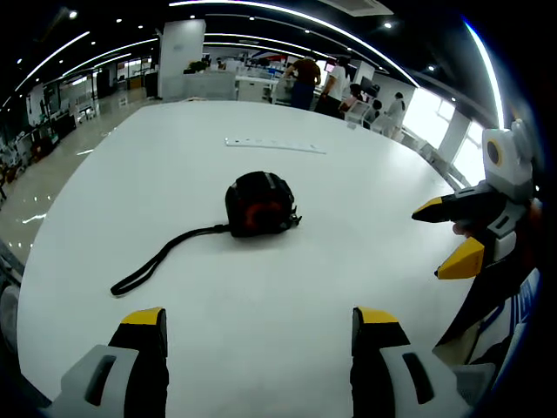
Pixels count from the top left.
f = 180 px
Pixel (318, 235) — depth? 28.9 centimetres.
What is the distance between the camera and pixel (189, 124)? 51.9 centimetres.
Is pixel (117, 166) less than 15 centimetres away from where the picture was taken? No.
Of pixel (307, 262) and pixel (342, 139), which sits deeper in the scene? Pixel (342, 139).
